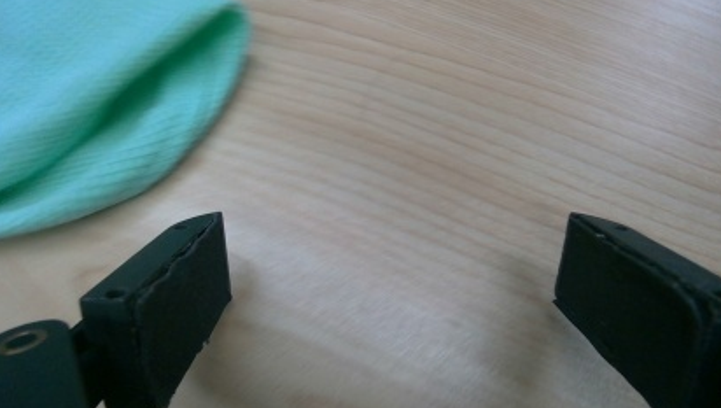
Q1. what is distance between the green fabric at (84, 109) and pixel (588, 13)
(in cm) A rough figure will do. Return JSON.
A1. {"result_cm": 19}

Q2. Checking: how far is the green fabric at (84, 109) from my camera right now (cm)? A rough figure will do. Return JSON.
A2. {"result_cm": 11}

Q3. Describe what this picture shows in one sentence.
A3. Two separated black gripper jaws hover over a light wood-grain surface, with a folded mint-green cloth in the upper left corner.

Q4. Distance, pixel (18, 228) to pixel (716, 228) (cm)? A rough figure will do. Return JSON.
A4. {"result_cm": 20}

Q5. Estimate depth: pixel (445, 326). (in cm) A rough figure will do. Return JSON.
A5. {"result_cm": 10}

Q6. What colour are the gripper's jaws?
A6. Black

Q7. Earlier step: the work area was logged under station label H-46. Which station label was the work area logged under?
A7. The work area was logged under station label H-46.

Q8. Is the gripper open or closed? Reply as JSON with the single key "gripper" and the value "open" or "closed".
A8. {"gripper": "open"}

